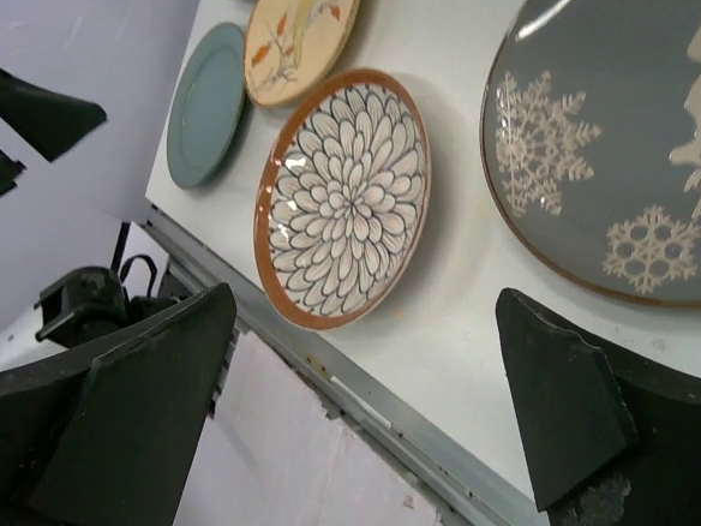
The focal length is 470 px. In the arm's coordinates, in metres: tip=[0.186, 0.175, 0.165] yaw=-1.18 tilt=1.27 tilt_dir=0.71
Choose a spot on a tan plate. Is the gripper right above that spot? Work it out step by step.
Tan plate: pixel (305, 10)
Where the gripper would land: (568, 326)
Gap right in the picture ≈ -0.241 m
Gap up in the picture ≈ 0.336 m
Picture right, in the arm's axes = (cos(yaw), sin(yaw)) = (cos(-1.18), sin(-1.18)) = (0.381, -0.925)
Picture up, in the arm's axes = (-sin(yaw), cos(yaw)) = (0.925, 0.381)
Move = gap right × picture right + gap up × picture up = -0.241 × (0.381, -0.925) + 0.336 × (0.925, 0.381) = (0.219, 0.351) m
Target = tip + move = (0.186, 0.175) + (0.219, 0.351) = (0.405, 0.526) m
Length of the move = √(0.219² + 0.351²) = 0.414 m
Lined up (within 0.02 m)? 0.414 ≥ 0.02, so no
